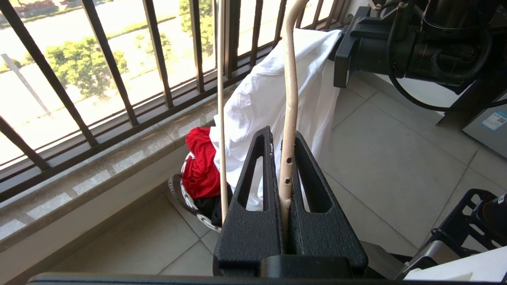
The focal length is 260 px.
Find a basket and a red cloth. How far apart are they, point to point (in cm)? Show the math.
Basket: at (206, 222), depth ≈ 64.8 cm
Red cloth: at (201, 174), depth ≈ 70.1 cm
Gap in the image plane ≈ 11.6 cm
Depth gap = 70.1 - 64.8 = 5.3 cm
Total distance = sqrt(gap in the image plane^2 + depth gap^2) = sqrt(11.6^2 + 5.3^2) = 12.8 cm
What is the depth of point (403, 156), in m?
1.272
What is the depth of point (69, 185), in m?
0.718
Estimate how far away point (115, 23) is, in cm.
58.5
